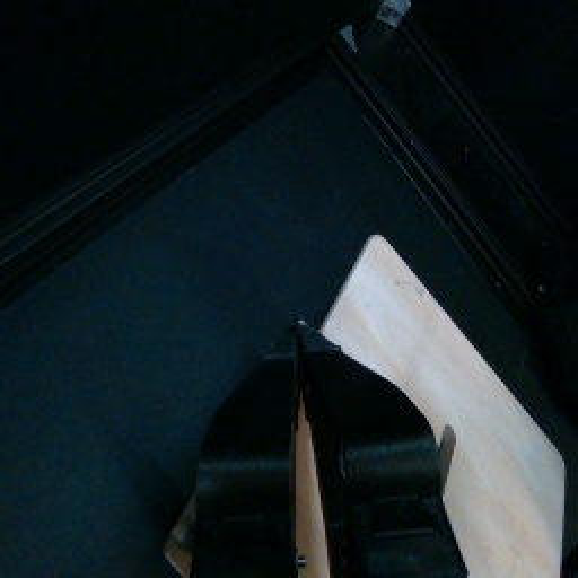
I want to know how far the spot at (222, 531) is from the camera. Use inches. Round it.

3

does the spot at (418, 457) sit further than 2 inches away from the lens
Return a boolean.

true

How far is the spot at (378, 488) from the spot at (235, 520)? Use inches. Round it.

1

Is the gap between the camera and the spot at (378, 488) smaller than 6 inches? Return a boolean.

true

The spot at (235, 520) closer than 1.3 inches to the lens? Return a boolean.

false

